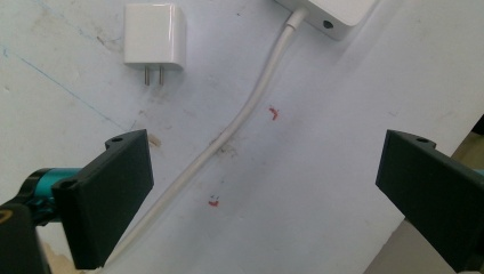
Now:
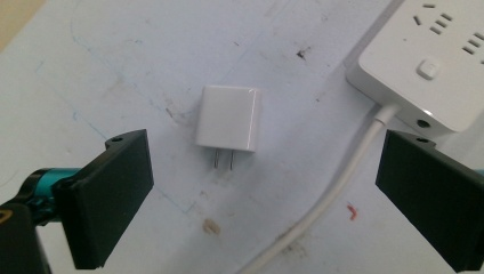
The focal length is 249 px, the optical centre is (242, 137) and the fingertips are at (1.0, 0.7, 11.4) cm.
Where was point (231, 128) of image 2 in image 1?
[154, 43]
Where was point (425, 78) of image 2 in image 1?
out of view
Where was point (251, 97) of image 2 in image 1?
[171, 12]
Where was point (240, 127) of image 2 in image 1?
[163, 41]
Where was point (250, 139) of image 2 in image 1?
[174, 52]
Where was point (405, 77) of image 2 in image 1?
out of view
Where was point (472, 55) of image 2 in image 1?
out of view
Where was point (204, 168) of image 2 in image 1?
[141, 89]
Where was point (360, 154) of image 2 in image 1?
[274, 61]
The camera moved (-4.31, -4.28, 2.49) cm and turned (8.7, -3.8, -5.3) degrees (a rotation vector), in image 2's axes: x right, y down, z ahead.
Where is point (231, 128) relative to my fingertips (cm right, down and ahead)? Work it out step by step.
Same point in image 1: (154, 43)
Lens distortion: small
With the camera's turn undone = (154, 43) rotated by (-8.7, 3.8, 5.3) degrees = (182, 79)
Parallax in x = 182 - 231 = -49 px
Pixels from centre = 182 - 242 = -60 px
Depth = (focal length * move right - pixels from centre * move ahead) / parallax = (249 * (-4.31) - (-60) * 2.49) / (-49) = (-1073.19 - (-149.4)) / (-49) = -923.79 / (-49) = 18.9 cm
Right of the camera = (x - centre x) * depth / focal length = (231 - 242) * 18.9 / 249 = -0.8 cm
Down from the camera = (y - centre y) * depth / focal length = (128 - 137) * 18.9 / 249 = -0.7 cm
Offset = (right, down, depth) - fingertips = (-0.8, -0.7, 18.9) - (1.0, 0.7, 11.4) = (-1.8, -1.4, 7.5) cm
If I closed now, would that point be between the fingertips? no
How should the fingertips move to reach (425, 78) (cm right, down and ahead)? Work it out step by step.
Same point in image 1: out of view, so can't triangulate
Estimated depth: about 17.1 cm
Right of the camera = (x - centre x) * depth / focal length = (425 - 242) * 17.1 / 249 = 12.6 cm
Down from the camera = (y - centre y) * depth / focal length = (78 - 137) * 17.1 / 249 = -4.1 cm
Offset = (right, down, depth) - fingertips = (12.6, -4.1, 17.1) - (1.0, 0.7, 11.4) = (11.6, -4.8, 5.7) cm
If I closed now, would that point be between the fingertips? no
